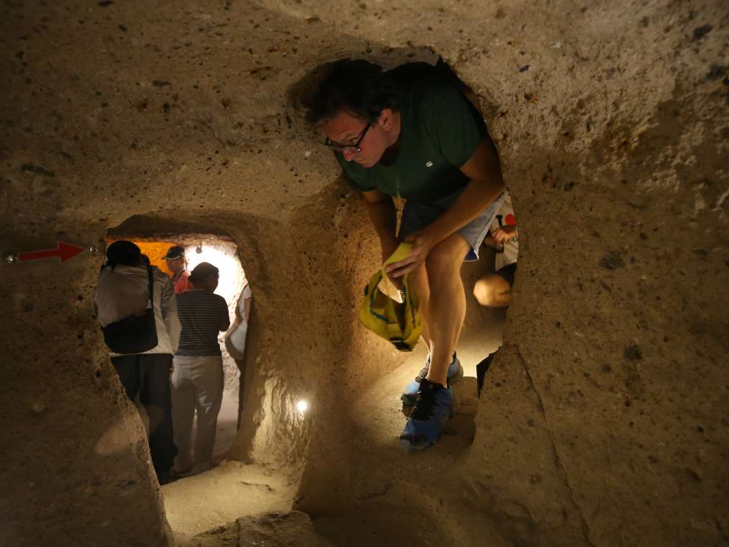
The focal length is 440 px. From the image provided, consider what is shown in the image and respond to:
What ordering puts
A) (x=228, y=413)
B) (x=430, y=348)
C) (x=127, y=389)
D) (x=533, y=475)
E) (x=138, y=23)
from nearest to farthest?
(x=138, y=23) < (x=533, y=475) < (x=430, y=348) < (x=127, y=389) < (x=228, y=413)

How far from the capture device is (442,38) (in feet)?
3.78

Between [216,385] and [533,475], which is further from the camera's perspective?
[216,385]

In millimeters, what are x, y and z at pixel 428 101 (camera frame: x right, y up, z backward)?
(228, 614, -1586)

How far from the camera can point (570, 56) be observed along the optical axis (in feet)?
3.53

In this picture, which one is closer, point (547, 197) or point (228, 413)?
point (547, 197)

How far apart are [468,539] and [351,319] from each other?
1101mm

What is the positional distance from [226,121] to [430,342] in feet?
4.08

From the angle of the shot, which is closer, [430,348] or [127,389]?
[430,348]

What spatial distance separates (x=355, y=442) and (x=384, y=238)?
0.93 meters

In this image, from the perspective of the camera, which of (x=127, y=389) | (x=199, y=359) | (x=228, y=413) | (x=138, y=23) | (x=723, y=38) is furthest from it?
(x=228, y=413)

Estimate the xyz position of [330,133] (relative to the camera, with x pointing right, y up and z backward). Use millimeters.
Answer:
(-121, 498, -1589)

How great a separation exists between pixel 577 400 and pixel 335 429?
119 cm

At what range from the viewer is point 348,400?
2.21 m

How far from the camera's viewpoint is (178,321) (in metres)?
3.16

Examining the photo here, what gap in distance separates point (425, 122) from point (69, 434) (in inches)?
58.3

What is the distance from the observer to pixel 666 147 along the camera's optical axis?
979 mm

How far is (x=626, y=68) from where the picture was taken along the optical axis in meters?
1.01

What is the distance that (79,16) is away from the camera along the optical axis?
104 centimetres

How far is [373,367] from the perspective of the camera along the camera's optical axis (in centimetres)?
248

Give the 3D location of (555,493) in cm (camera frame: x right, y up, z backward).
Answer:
(57, -65, -130)

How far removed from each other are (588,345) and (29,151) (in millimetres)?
1544

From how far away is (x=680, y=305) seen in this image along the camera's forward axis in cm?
100
